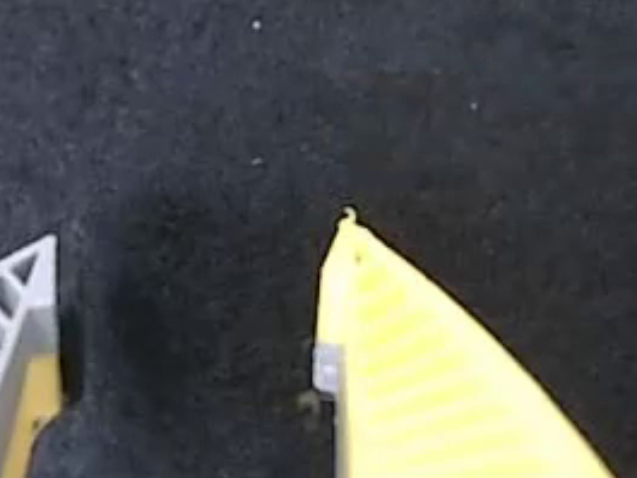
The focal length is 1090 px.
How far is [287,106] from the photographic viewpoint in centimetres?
12.7

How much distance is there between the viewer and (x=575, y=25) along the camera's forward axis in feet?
0.418

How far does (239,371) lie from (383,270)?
24mm

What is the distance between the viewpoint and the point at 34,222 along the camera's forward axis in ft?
0.420

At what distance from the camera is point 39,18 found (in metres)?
0.124

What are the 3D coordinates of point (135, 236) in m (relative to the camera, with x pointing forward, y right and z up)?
(0.129, -0.021, 0.000)

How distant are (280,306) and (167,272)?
0.014 metres

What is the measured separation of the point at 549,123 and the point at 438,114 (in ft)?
0.040

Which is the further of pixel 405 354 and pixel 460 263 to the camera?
pixel 460 263

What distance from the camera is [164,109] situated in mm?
127

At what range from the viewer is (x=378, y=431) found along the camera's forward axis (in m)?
0.101

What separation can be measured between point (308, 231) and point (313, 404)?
0.020 metres

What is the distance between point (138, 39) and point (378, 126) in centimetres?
3.0

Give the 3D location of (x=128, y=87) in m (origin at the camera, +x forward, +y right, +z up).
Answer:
(0.126, -0.022, 0.018)

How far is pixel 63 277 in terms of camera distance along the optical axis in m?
0.129

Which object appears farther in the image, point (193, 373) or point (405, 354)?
point (193, 373)

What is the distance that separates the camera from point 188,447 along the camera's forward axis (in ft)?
0.436

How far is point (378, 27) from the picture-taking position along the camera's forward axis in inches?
4.97

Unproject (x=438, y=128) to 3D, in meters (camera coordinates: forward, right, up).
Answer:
(0.128, 0.014, 0.013)
